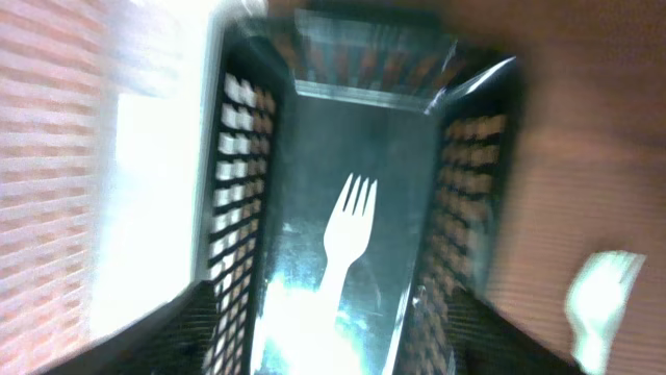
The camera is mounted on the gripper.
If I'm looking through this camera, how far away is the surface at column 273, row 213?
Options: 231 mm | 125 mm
231 mm
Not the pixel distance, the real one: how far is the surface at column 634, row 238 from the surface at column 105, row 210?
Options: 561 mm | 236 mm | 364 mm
364 mm
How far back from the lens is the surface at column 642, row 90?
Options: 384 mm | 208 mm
208 mm
